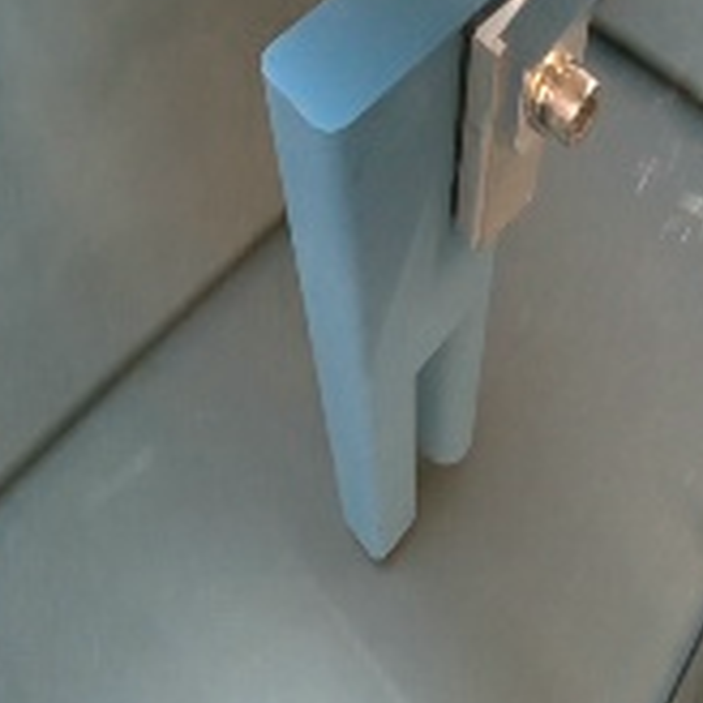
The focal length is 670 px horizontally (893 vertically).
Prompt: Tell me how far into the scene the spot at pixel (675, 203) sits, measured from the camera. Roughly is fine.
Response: The depth is 0.29m.

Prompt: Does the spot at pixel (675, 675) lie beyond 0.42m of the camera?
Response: No

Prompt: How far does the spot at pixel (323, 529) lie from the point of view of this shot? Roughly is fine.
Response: 0.25m, roughly.

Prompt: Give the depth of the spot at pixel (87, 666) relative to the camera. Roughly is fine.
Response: Around 0.24m.

